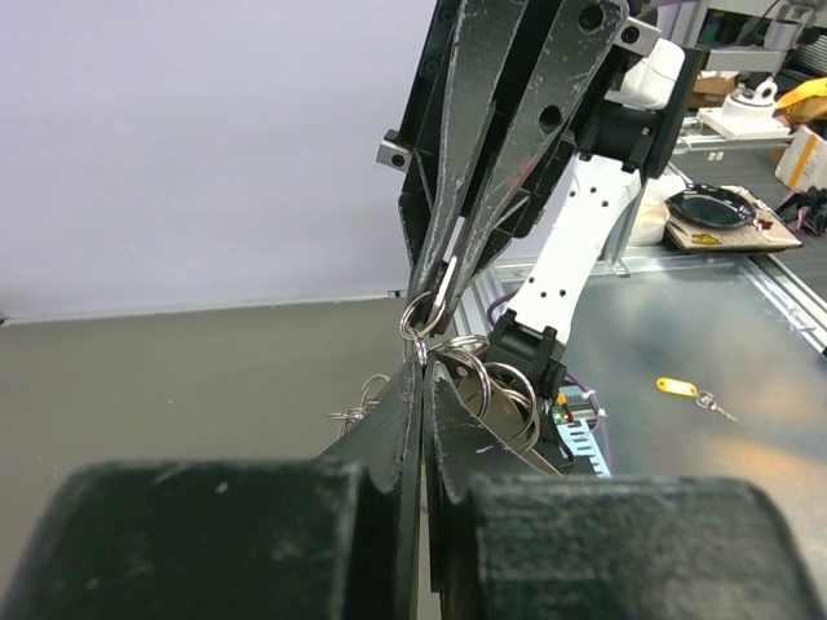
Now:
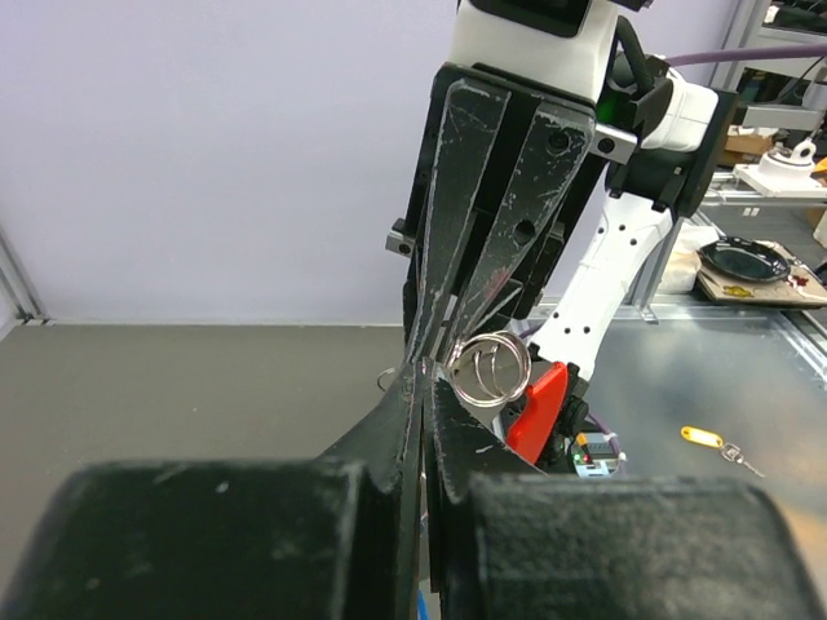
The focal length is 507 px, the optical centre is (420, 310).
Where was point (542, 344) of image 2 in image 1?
[518, 309]
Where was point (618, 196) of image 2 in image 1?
[588, 159]
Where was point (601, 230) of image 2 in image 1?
[573, 193]
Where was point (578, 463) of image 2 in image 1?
[559, 422]
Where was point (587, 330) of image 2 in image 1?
[563, 292]
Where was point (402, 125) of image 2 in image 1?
[359, 91]
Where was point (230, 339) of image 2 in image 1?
[200, 325]
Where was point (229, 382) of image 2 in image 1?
[203, 370]
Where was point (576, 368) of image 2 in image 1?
[554, 331]
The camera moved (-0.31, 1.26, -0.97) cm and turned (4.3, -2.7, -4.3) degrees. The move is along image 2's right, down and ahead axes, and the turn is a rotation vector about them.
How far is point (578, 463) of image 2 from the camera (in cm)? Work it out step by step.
In image 1: (559, 422)
Lens distortion: small
With the camera's turn undone = (559, 422) rotated by (-4.3, 2.7, 4.3) degrees = (578, 476)
Shift in y = 476 - 463 = 13 px
Pixels from centre = 476 - 310 = 166 px
Depth = (focal length * move down - pixels from centre * move ahead) / shift = (507 * 1.26 - 166 * (-0.97)) / 13 = (638.82 - (-161.02)) / 13 = 799.84 / 13 = 61.5 cm
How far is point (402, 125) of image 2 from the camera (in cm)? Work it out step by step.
In image 1: (359, 91)
Lens distortion: small
With the camera's turn undone = (359, 91) rotated by (-4.3, 2.7, 4.3) degrees = (399, 133)
Shift in y = 133 - 125 = 8 px, too small to triangulate
Estimated depth: about 68.1 cm
